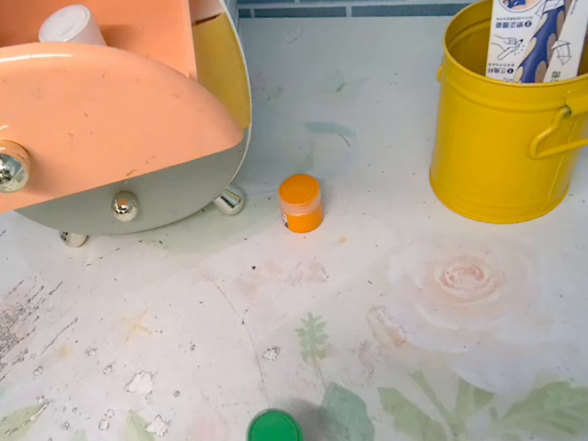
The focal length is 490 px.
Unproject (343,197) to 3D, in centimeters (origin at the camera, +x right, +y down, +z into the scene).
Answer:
(3.8, -1.8, 44.8)

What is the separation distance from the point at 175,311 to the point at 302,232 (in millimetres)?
123

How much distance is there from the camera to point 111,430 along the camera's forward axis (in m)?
0.334

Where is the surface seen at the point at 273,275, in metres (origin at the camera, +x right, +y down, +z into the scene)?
(-0.019, 0.042, 0.404)

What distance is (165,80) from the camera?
0.700ft

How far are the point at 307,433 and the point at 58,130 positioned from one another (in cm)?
23.3

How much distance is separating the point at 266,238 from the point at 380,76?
0.706 ft

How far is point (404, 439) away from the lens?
1.053 feet

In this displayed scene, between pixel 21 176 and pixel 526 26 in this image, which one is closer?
pixel 21 176

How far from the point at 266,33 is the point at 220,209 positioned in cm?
27.6

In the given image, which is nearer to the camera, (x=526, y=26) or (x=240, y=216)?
(x=526, y=26)

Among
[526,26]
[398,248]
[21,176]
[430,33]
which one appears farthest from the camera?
[430,33]

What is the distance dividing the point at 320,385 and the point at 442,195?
0.578 feet

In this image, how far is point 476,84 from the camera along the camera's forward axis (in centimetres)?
34.0

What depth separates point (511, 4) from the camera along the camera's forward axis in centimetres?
33.2

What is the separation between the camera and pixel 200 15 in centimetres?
31.0

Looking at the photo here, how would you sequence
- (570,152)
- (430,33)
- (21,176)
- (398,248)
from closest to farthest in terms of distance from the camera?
(21,176)
(570,152)
(398,248)
(430,33)

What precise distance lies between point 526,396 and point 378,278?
11.1 centimetres

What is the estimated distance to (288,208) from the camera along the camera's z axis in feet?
1.334

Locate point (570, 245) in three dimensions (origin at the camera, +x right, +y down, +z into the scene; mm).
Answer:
(183, 17, 397)

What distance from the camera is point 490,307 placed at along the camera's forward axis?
1.221 ft

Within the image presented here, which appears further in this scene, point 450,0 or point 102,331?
point 450,0

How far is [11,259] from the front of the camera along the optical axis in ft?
1.469
